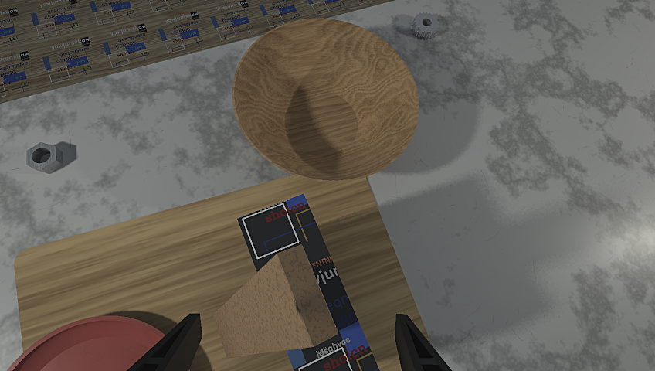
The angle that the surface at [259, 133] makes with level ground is 51°.
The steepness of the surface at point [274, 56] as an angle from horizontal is 52°.
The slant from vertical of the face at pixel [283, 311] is 16°.
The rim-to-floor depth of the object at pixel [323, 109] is 2.3in.
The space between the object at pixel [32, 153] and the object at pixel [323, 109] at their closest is 7.3in.
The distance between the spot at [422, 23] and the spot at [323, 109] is 7.7in.
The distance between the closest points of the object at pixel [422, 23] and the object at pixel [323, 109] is 4.3in.
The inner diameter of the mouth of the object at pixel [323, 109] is 7.1in.
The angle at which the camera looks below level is 70°.
